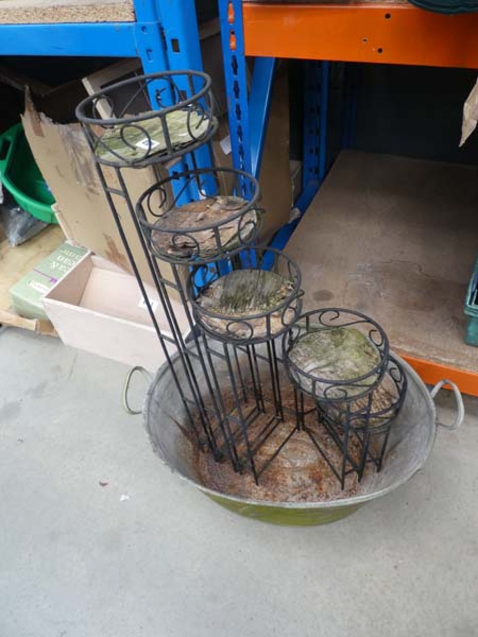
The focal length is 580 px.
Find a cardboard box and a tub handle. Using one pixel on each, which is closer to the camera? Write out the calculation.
Cardboard box: at (90, 196), depth ≈ 161.8 cm
Tub handle: at (457, 398), depth ≈ 121.0 cm
Compare the depths: 121.0 < 161.8
Closer to the camera: tub handle
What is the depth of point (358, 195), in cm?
194.1
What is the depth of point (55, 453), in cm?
156.5
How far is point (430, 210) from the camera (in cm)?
180.6
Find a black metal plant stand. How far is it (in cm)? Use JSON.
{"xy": [220, 281], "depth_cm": 120.8}
